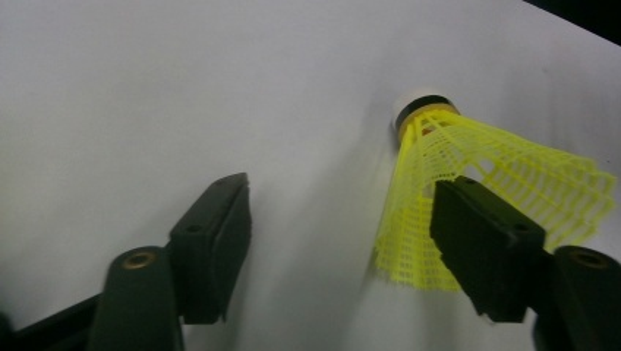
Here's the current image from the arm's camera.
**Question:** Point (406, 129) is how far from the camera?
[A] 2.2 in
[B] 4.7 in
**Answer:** [B]

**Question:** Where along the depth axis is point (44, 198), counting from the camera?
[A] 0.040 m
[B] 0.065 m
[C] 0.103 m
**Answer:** [C]

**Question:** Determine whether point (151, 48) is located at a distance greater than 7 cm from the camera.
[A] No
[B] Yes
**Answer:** [B]

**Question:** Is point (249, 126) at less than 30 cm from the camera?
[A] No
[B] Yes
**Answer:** [B]

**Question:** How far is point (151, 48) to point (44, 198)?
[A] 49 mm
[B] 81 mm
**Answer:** [B]

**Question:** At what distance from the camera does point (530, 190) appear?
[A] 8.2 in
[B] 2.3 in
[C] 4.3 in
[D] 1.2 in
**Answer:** [C]

